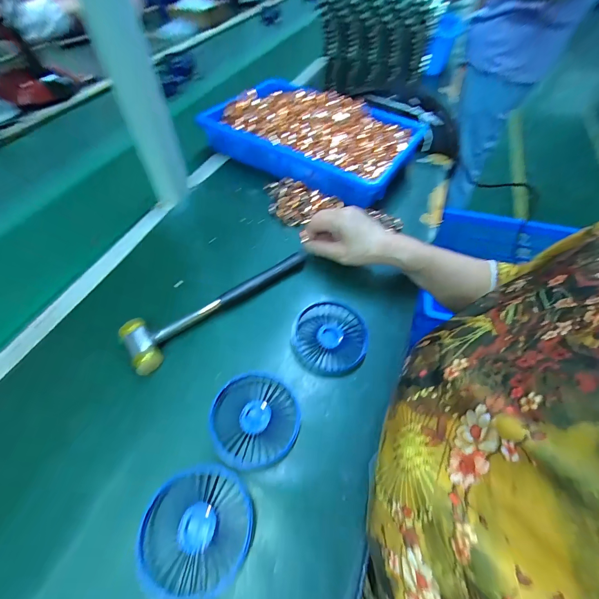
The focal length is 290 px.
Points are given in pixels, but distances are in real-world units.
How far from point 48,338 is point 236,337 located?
208 millimetres

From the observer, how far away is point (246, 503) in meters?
0.257

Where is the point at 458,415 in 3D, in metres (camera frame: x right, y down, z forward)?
(0.111, 0.081, 0.204)

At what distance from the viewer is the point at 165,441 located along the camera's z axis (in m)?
0.283

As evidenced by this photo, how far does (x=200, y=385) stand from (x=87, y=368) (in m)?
0.129

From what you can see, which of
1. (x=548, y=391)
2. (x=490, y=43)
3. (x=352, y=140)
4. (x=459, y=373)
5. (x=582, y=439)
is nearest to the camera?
(x=582, y=439)

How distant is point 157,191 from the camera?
46.8 centimetres

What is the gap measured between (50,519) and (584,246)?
48.9cm

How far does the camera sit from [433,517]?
0.577ft

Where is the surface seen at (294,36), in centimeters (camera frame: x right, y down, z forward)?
(-1.8, -94.4, 104.6)

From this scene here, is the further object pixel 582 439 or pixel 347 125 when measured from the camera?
pixel 347 125

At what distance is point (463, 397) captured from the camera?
0.661ft

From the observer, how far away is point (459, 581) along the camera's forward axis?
15.6cm

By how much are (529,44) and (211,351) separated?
120.7 centimetres

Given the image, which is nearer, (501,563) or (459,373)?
(501,563)

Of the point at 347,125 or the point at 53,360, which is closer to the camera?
the point at 53,360

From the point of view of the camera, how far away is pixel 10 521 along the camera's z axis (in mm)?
255

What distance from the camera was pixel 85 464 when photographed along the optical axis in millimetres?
280

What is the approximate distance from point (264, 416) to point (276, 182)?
0.390 m

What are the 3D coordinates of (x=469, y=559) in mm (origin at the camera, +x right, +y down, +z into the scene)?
(88, 135, 151)

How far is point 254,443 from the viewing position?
284 millimetres

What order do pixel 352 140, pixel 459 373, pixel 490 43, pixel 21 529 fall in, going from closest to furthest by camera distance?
pixel 459 373 < pixel 21 529 < pixel 352 140 < pixel 490 43

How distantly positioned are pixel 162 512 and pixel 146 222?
38.8 centimetres
